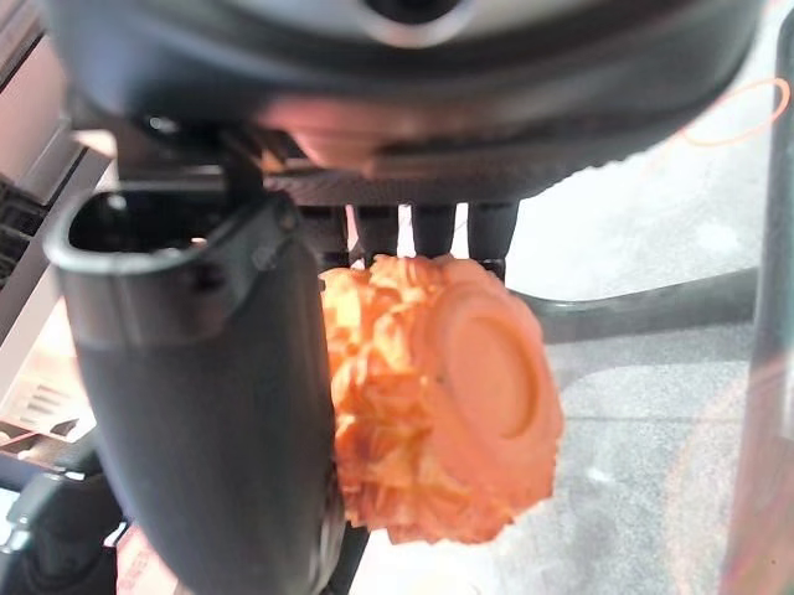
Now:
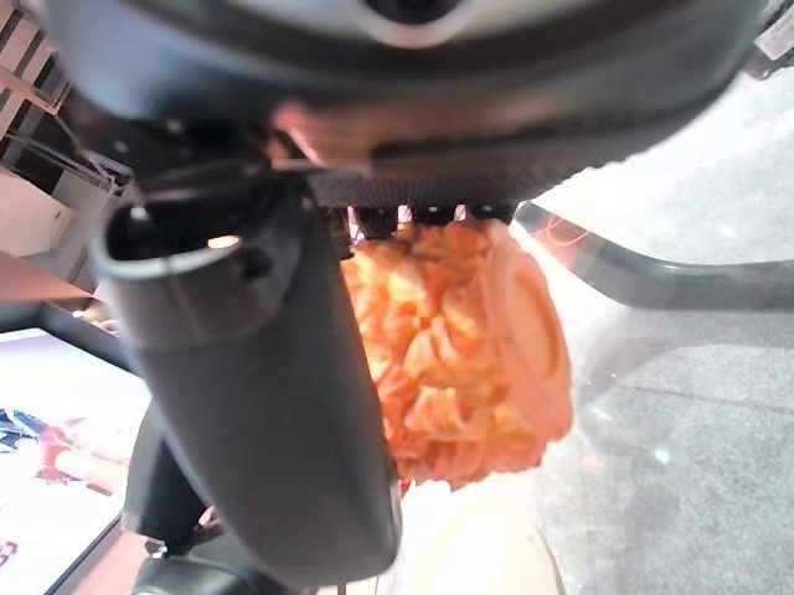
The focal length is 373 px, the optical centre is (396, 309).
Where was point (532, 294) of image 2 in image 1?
moved
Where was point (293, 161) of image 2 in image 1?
on the gripper
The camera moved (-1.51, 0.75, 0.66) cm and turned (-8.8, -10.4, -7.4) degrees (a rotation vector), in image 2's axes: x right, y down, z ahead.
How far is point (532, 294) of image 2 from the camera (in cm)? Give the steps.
Same point in image 1: it moved, so can't triangulate
Estimated depth ~ 10.2 cm
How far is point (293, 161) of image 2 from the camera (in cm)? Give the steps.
Same point in image 1: it moves with the camera, so can't triangulate
Estimated depth ~ 5.2 cm
